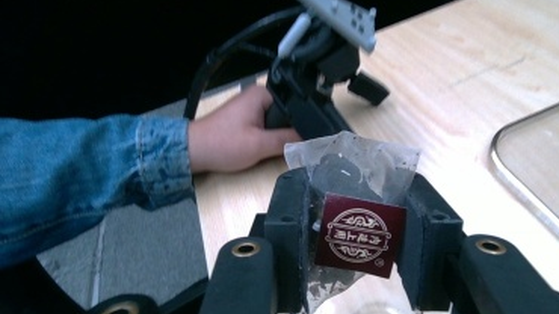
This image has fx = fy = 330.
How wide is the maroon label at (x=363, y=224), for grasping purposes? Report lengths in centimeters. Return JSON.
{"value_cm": 2.1}

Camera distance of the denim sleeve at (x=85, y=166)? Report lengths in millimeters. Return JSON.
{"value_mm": 267}

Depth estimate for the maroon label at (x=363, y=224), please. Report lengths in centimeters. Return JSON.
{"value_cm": 8.8}

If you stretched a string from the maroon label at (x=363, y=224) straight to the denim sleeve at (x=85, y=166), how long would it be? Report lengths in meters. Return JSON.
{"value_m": 0.272}

